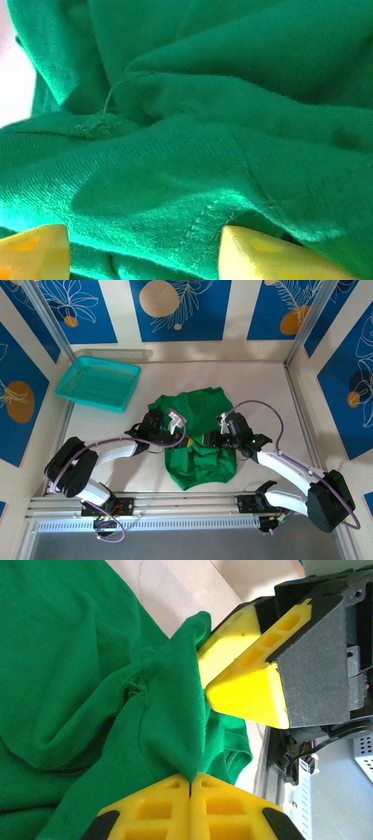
depth of pixel (61, 245)
A rough figure will do.
about 0.09 m

I need the actual distance from pixel (183, 91) to the t-shirt seen at (222, 163), not the on-screen one. A rough figure will do.
about 0.06 m

How much deeper does pixel (110, 80) sit in the image than pixel (362, 240)? A rough figure will do.
about 0.12 m

Okay, the t-shirt seen at (222, 163) versus pixel (47, 121): which one's closer to the camera?
the t-shirt seen at (222, 163)

